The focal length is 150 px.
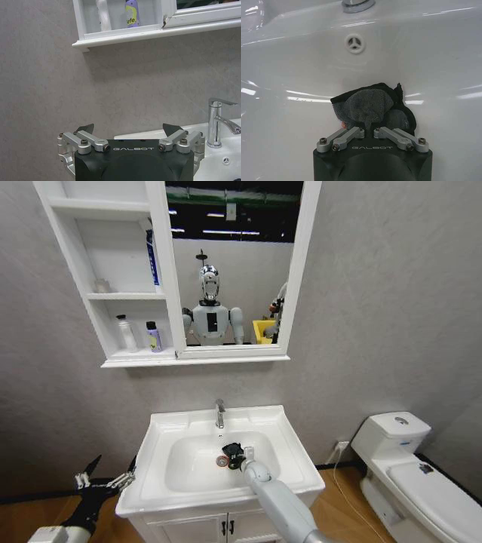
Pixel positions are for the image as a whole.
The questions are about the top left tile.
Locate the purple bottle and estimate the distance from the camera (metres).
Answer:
(132, 14), 0.502 metres

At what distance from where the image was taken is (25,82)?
0.604 m

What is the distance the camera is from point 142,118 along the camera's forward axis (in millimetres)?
635

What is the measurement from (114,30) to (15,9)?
40.4 centimetres

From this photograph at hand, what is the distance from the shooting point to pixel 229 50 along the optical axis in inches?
23.49

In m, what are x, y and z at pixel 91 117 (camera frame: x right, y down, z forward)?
(-0.124, 0.105, 0.632)

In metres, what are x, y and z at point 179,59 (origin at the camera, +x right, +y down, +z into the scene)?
(0.236, -0.136, 0.599)

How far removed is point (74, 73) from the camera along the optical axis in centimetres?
60.1

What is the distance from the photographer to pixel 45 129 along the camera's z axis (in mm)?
637

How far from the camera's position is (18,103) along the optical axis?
2.023ft

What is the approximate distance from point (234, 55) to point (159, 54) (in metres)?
0.307

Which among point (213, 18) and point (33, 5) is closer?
point (213, 18)

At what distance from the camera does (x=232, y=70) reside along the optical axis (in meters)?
0.609

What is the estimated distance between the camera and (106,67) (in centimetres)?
59.9

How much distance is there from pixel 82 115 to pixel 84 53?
0.253m

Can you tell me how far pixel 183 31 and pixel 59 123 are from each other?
23.27 inches

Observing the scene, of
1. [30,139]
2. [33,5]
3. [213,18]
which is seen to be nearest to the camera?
[213,18]

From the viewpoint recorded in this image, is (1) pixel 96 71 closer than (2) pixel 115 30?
No
